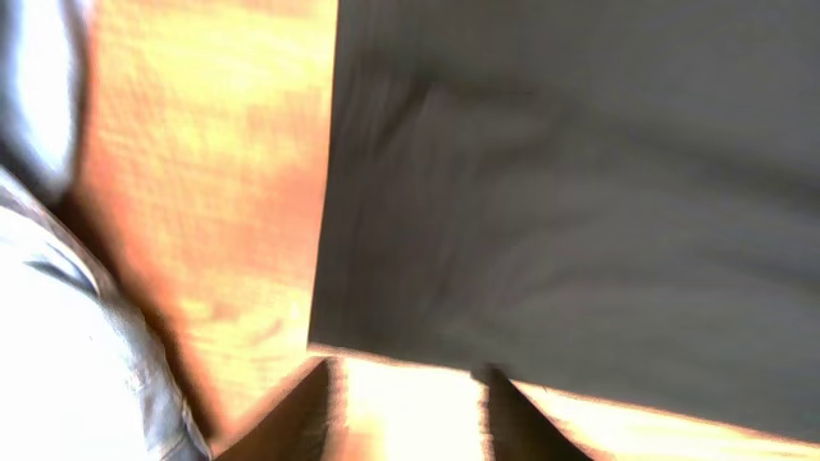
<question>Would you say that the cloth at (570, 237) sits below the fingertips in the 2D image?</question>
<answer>no</answer>
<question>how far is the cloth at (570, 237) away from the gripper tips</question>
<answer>approx 153 mm</answer>
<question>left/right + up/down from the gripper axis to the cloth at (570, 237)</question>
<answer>right: 84 mm / down: 27 mm</answer>
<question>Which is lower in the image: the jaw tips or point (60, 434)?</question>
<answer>point (60, 434)</answer>
